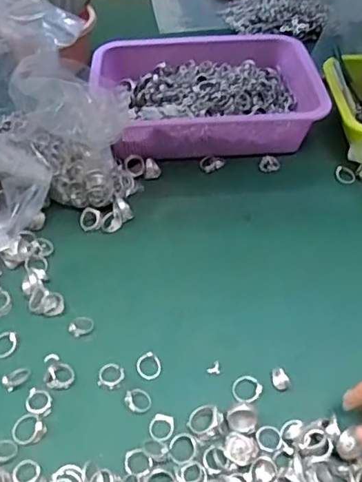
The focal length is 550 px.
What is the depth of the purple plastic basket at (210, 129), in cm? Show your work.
Edge pixels: (90, 81), (317, 70)
True size: about 31.9 cm
Size in the image = sqrt((317 - 90)^2 + (81 - 70)^2) = 227 px
Distance = focal length * true size / size in the image = 550 * 31.9 / 227 = 77.3 cm
